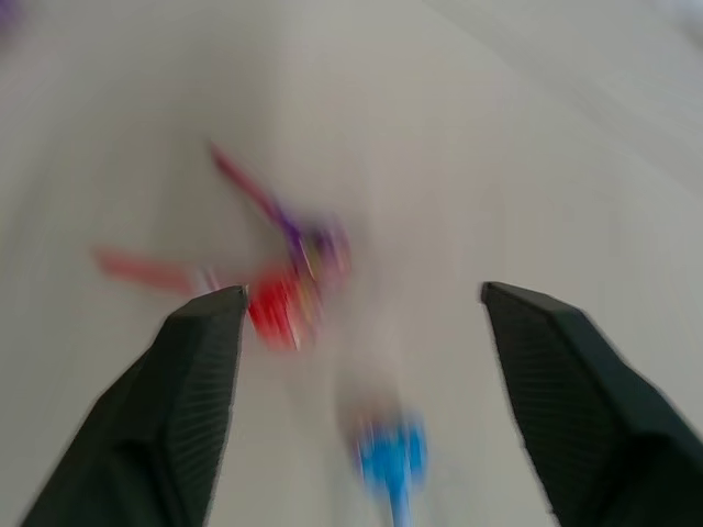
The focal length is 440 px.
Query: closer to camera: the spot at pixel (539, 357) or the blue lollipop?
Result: The spot at pixel (539, 357)
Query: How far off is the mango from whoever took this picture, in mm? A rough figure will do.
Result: This image doesn't seem to have a mango in it.
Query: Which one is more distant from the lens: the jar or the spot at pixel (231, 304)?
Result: This image doesn't seem to have a jar in it.
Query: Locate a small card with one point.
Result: I don't see a small card.
